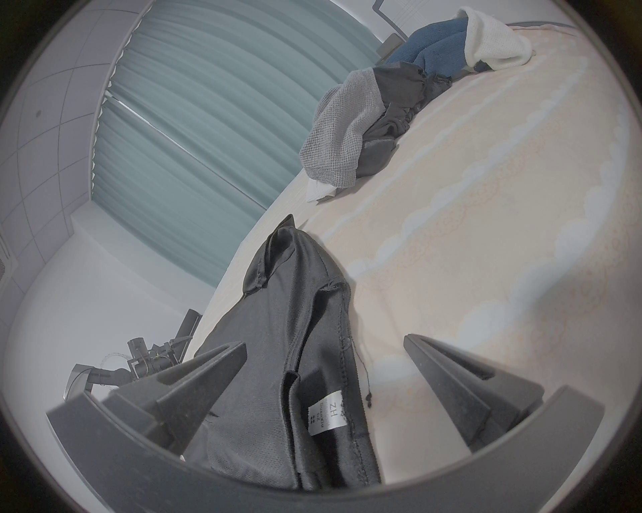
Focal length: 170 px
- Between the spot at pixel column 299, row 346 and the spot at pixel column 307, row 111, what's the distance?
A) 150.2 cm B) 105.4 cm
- A)
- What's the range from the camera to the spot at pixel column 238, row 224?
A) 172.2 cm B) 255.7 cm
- A)
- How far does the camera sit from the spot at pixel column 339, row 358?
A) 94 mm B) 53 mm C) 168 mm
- A)
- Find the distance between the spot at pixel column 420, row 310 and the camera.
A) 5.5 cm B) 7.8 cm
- B)
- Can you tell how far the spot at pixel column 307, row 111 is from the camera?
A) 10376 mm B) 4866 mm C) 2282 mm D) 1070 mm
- D)
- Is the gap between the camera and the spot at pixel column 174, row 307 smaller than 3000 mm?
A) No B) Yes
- B)
